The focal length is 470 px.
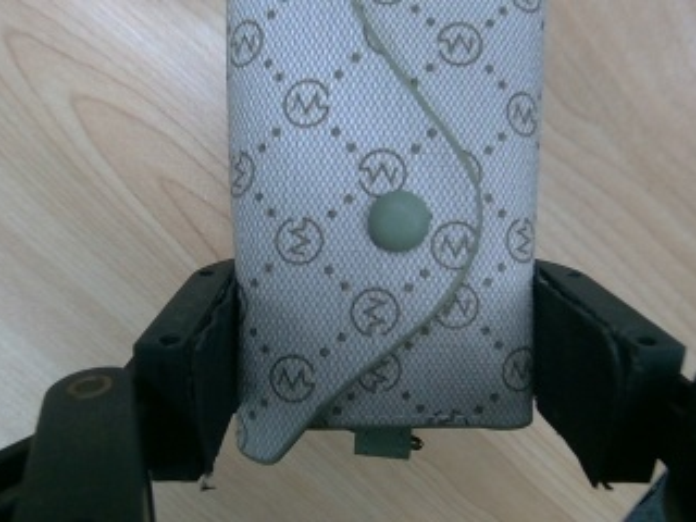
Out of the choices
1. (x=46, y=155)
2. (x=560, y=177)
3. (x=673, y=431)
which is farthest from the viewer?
(x=560, y=177)

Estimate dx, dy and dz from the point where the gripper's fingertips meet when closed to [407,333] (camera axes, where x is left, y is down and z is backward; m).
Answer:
(-0.002, 0.005, 0.038)

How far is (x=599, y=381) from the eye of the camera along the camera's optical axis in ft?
0.224

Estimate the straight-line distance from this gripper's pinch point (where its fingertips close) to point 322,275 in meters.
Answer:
0.040

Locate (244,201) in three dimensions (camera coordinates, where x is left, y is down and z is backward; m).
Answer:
(0.017, -0.010, -0.076)

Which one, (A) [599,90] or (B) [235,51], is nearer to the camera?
(B) [235,51]

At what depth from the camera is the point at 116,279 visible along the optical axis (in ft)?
0.529

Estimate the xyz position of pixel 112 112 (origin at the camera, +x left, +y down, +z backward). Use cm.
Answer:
(8.0, -5.0, -15.8)

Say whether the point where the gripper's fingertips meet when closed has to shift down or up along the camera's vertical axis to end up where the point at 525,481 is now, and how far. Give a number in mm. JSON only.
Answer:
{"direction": "down", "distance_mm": 82}

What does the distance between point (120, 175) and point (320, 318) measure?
119mm

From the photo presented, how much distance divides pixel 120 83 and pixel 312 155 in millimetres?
119

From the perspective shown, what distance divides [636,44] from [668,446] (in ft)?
0.587

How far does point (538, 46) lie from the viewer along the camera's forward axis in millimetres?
80

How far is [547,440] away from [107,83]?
21.0 centimetres

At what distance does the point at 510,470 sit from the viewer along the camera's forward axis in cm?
18.7

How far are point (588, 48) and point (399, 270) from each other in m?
0.162

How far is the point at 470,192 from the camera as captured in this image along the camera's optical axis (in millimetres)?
75

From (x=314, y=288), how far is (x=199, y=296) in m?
0.019

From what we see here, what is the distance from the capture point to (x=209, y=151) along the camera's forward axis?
6.46 inches

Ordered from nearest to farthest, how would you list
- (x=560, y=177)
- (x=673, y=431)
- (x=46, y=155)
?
(x=673, y=431) → (x=46, y=155) → (x=560, y=177)

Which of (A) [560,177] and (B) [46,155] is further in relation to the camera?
(A) [560,177]

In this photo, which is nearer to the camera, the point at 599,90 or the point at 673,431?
the point at 673,431

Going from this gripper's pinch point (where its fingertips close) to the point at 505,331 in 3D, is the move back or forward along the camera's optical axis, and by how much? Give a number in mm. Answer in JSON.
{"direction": "back", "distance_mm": 35}

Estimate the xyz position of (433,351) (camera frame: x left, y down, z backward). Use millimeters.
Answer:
(-14, 15, -77)

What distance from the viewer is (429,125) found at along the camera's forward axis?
0.074 metres

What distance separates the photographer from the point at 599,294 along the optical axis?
77 mm

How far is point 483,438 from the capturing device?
0.185 metres
